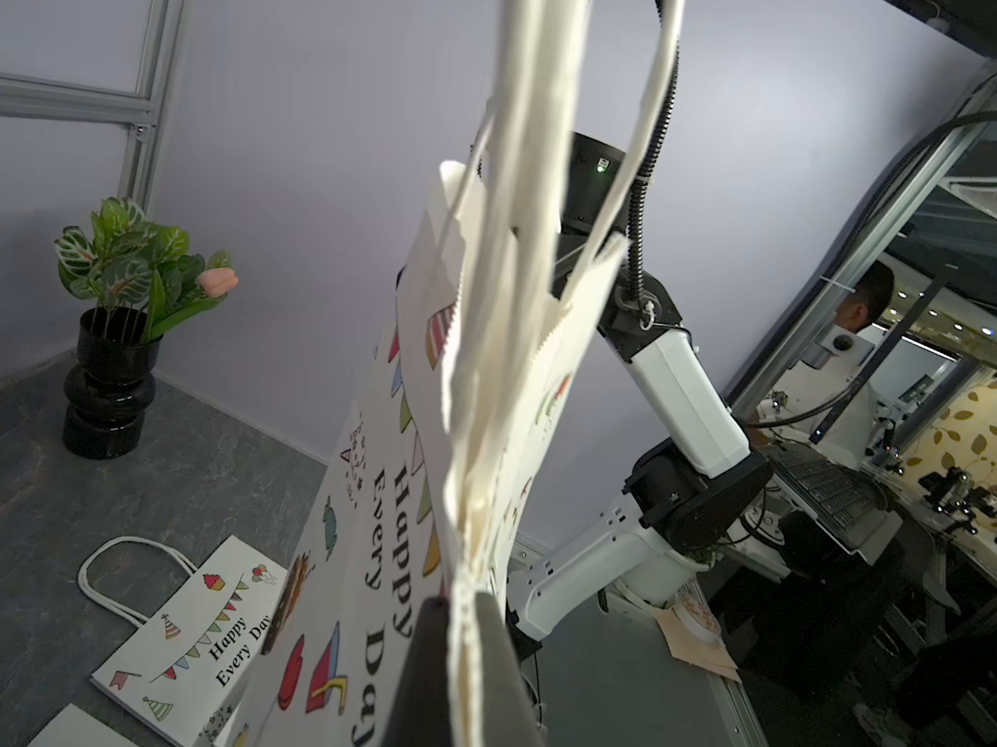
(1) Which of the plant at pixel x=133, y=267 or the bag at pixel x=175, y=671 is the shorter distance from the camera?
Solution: The bag
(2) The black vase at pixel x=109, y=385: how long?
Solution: 7.6 inches
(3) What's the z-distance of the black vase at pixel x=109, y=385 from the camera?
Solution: 24.2 inches
